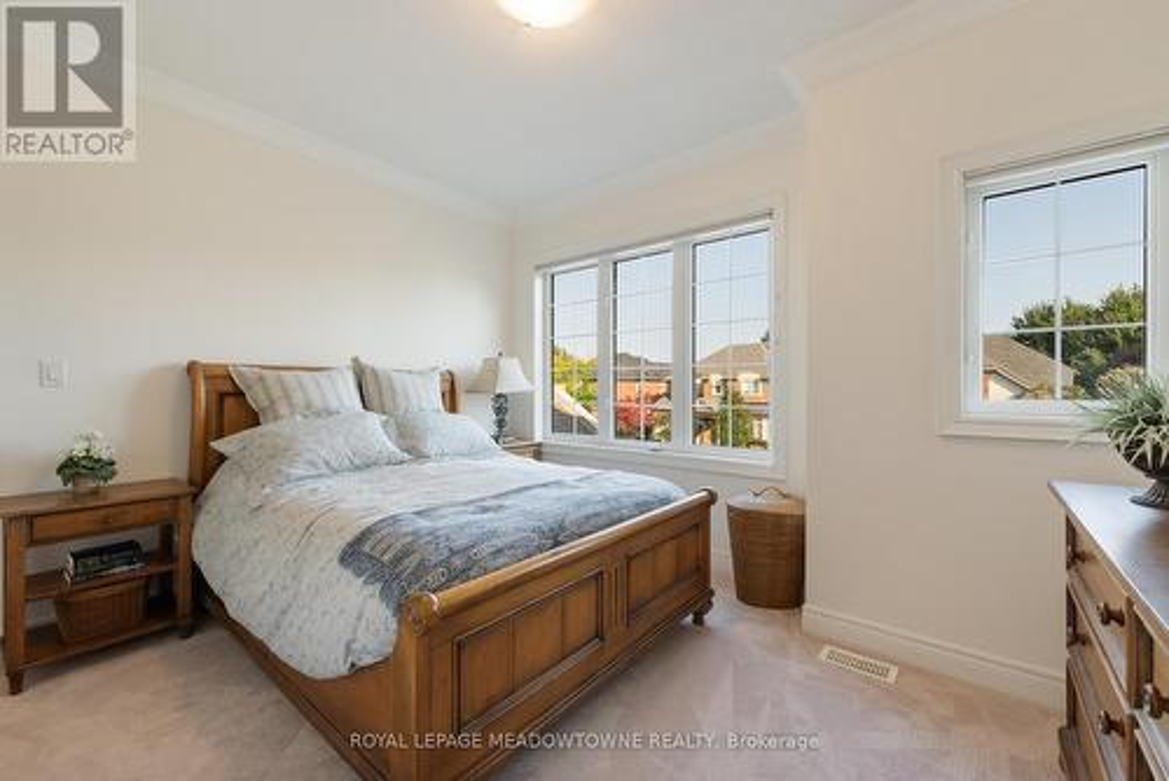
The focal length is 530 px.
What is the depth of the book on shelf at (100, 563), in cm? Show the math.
Endpoints: (65, 568), (144, 551)
Real size ≈ 33.3 cm
Apparent size = sqrt((144 - 65)^2 + (568 - 551)^2) = 81 px
Distance = focal length * real size / apparent size = 530 * 33.3 / 81 = 217.9 cm
